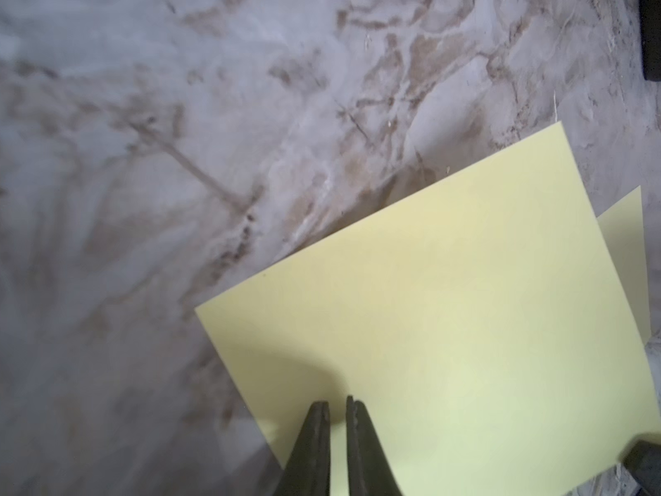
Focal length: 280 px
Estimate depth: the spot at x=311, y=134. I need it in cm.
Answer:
9.4 cm
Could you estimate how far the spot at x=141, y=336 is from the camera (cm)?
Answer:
7.3 cm
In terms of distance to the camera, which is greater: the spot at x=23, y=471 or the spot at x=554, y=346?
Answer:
the spot at x=554, y=346
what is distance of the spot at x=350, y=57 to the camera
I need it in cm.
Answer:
10.0 cm
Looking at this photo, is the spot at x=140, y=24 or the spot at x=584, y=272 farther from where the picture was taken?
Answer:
the spot at x=584, y=272
